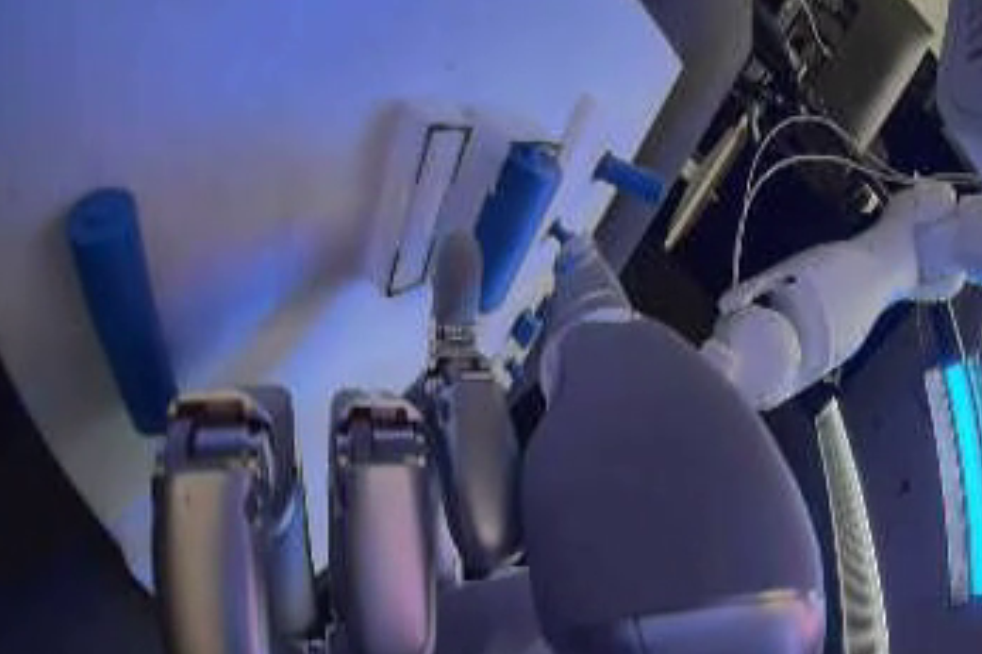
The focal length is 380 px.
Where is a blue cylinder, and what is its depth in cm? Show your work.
Position in the image: (507, 225)
Edges: (483, 213), (534, 237)
Span in pixels = √((534 - 483)² + (237 - 213)²) = 56 px
Actual span ≈ 2.2 cm
Distance from the camera = focal length · actual span / span in pixels = 380 · 2.2 / 56 = 14.9 cm
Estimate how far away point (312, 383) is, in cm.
14.1
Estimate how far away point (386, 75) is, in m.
0.089
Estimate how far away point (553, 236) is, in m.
0.245
